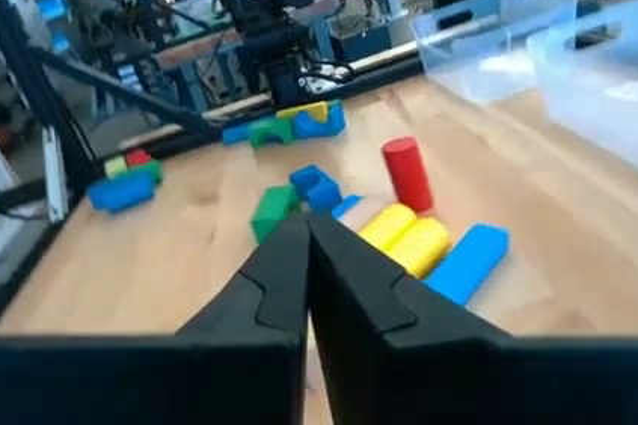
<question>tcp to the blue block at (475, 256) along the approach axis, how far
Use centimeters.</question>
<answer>around 18.2 centimeters</answer>
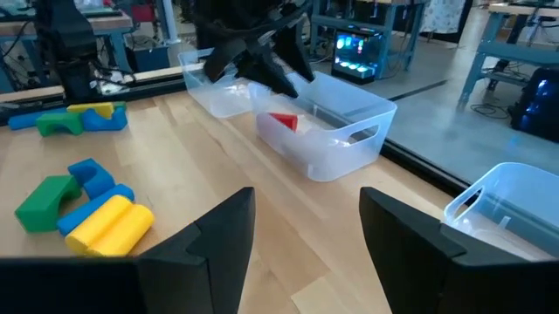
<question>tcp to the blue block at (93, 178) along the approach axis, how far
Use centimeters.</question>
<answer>around 20.9 centimeters</answer>
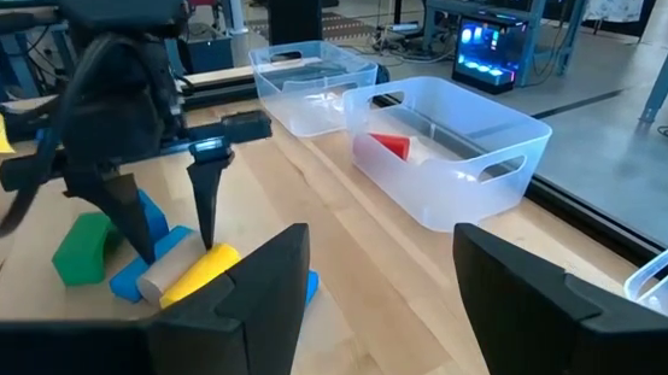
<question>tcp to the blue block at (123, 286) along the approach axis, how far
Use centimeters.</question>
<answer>around 15.4 centimeters</answer>
